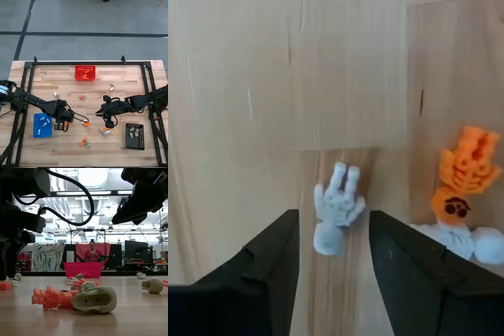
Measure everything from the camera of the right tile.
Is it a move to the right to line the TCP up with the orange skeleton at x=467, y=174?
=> yes
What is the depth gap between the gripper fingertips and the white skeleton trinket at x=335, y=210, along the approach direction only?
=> 0.6 centimetres ahead.
